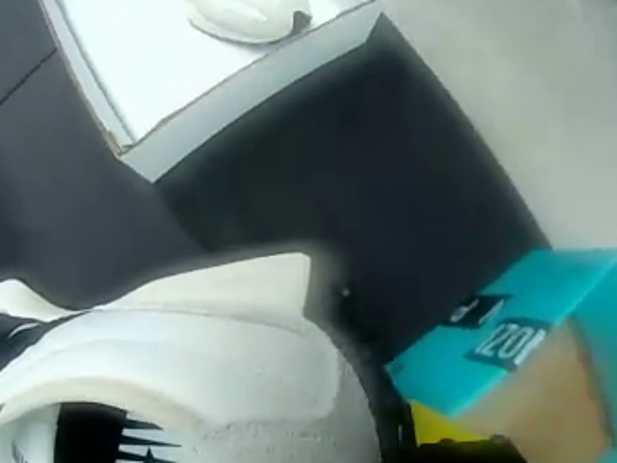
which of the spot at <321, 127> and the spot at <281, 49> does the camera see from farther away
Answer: the spot at <321, 127>
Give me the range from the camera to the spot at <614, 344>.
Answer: approximately 32.3 centimetres
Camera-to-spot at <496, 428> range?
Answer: approximately 38.8 centimetres
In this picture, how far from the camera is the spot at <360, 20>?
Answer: approximately 34.1 centimetres
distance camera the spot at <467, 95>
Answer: approximately 48.3 centimetres
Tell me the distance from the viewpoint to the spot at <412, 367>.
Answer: approximately 34.1 centimetres
